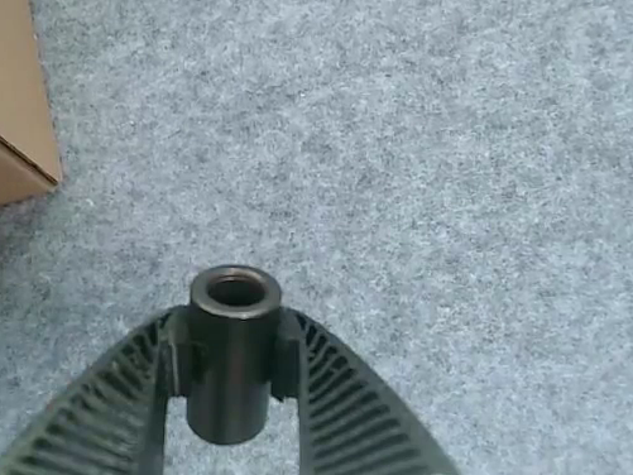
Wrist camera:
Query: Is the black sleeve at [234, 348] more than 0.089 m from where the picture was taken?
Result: Yes.
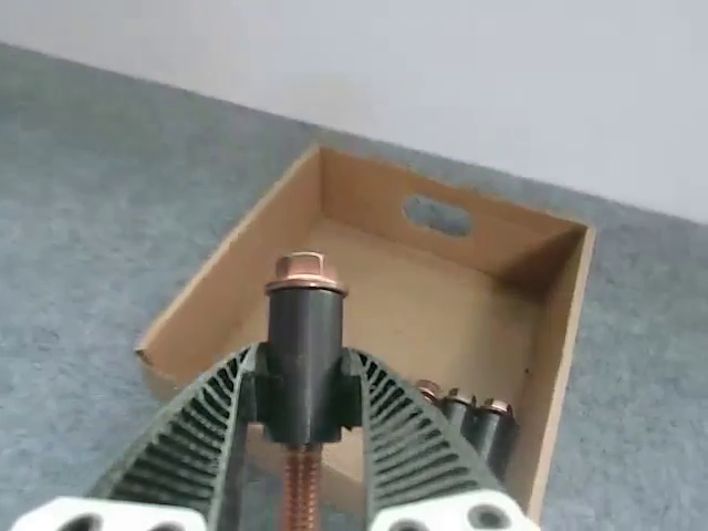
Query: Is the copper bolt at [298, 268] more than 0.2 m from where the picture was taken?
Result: No.
